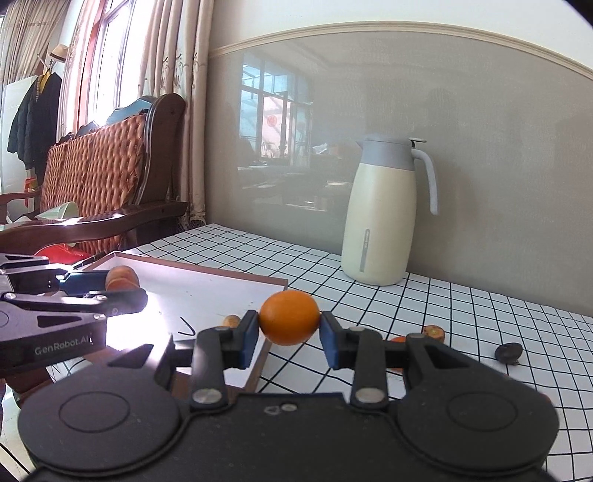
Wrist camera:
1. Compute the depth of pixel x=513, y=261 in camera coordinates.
17.5 inches
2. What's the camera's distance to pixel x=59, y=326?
3.6 inches
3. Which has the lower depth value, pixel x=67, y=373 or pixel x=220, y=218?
Pixel x=67, y=373
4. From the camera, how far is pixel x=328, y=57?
20.9 inches
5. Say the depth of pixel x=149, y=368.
2.5 inches
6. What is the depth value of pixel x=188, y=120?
28.6 inches
